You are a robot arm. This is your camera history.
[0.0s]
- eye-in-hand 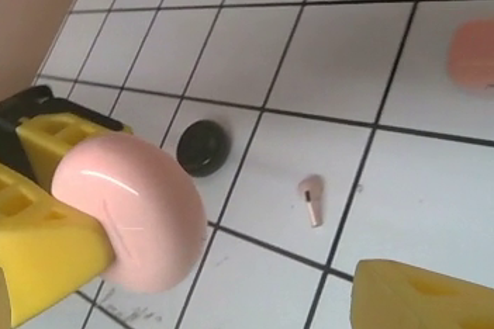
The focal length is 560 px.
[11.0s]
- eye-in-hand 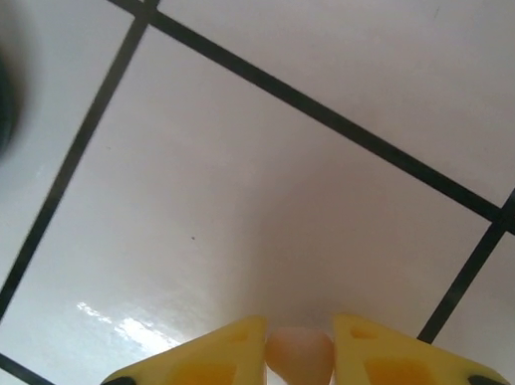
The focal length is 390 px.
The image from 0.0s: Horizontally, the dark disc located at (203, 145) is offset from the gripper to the right.
